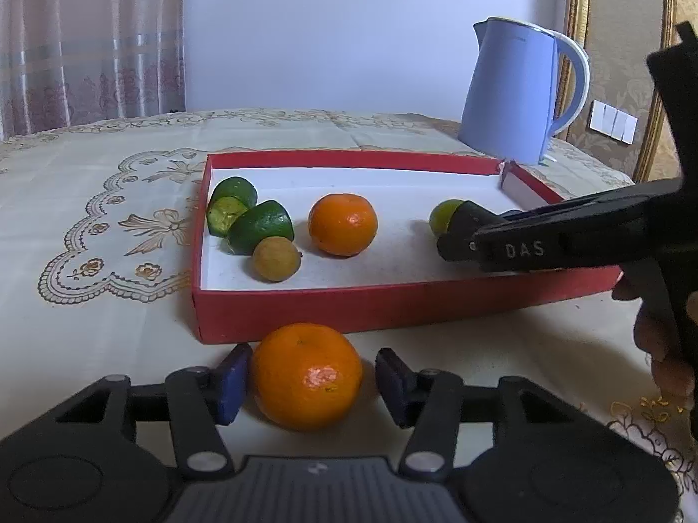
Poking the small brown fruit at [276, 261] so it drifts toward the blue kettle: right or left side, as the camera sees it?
Left.

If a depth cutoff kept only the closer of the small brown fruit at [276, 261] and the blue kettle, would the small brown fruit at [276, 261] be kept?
Yes.

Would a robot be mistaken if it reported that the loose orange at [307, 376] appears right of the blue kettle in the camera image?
Yes.

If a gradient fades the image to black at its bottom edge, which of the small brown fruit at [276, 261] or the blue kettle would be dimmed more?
The small brown fruit.

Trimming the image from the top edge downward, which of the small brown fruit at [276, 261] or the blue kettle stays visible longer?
The small brown fruit.

